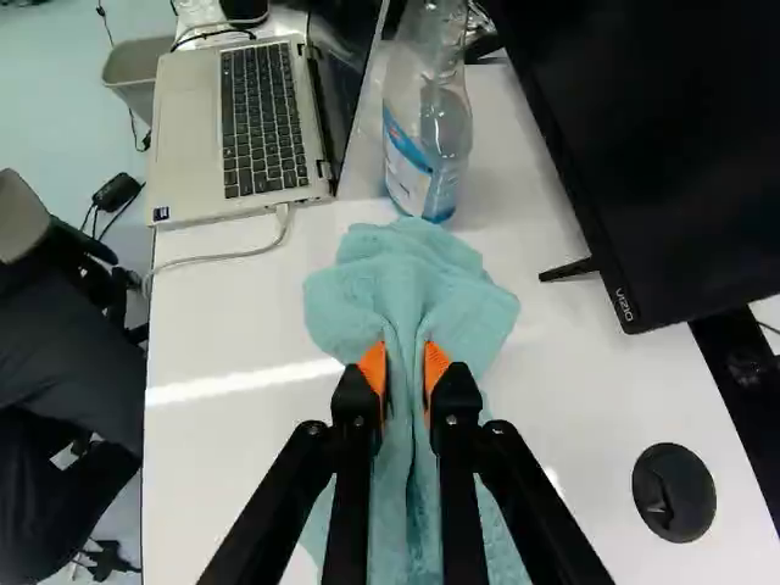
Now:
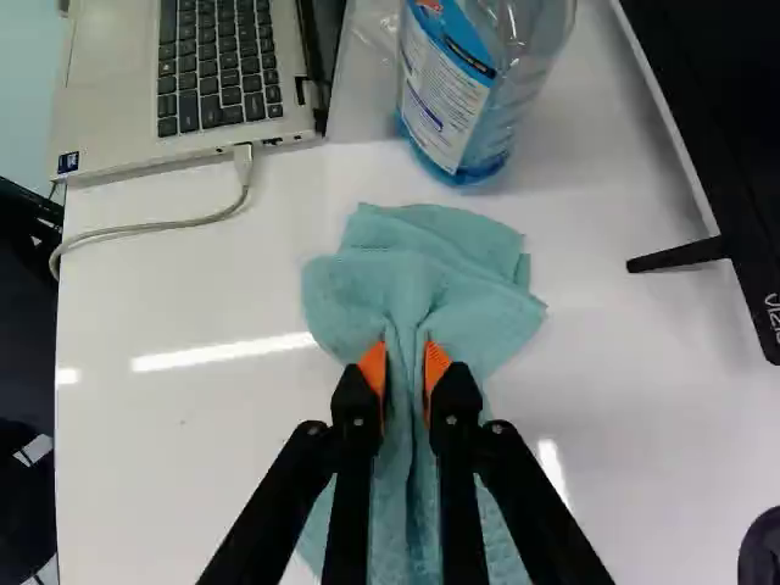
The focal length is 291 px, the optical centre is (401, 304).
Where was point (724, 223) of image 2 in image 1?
[592, 248]
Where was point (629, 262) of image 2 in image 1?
[540, 275]
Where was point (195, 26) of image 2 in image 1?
[247, 124]
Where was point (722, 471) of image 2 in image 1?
[612, 414]
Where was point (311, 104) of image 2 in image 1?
[327, 177]
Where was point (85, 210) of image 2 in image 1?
[171, 247]
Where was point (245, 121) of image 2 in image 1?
[283, 188]
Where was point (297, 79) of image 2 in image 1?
[318, 161]
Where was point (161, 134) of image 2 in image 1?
[227, 196]
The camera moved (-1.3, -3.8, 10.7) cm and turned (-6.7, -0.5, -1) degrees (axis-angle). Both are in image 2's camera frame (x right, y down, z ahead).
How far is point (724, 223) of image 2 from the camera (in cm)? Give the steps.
Same point in image 1: (592, 248)
Lens distortion: too large to triangulate
Estimated depth ~ 19.4 cm
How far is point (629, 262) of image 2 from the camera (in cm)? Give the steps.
Same point in image 1: (540, 275)
Lens distortion: small
With the camera's turn undone = (540, 275) rotated by (6.7, 0.5, 1) degrees = (547, 242)
Parallax in x = 547 - 629 = -82 px
Pixels from centre = 547 - 401 = 146 px
Depth = (focal length * move right - pixels from centre * move ahead) / parallax = (291 * (-1.3) - 146 * 10.7) / (-82) = (-378.3 - 1562.2) / (-82) = -1940.5 / (-82) = 23.7 cm
